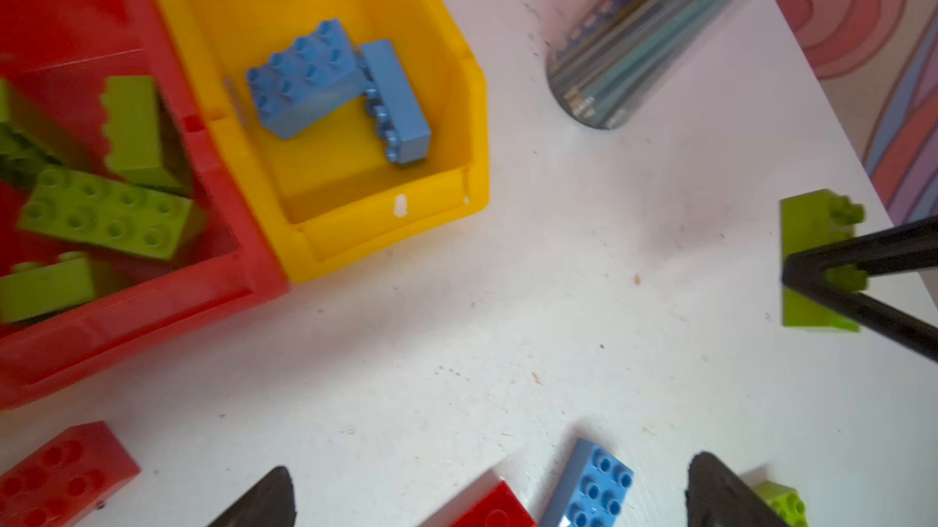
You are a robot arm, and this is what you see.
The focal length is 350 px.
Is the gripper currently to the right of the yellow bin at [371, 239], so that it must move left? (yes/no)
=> yes
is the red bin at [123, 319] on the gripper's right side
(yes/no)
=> no
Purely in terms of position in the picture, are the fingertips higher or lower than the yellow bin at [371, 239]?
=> lower
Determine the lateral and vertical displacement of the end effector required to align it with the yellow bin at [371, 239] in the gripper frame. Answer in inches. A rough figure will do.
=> 2 left and 1 up
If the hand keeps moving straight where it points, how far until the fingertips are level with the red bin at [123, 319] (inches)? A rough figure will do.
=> 3
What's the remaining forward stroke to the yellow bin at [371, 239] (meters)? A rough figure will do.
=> 0.12
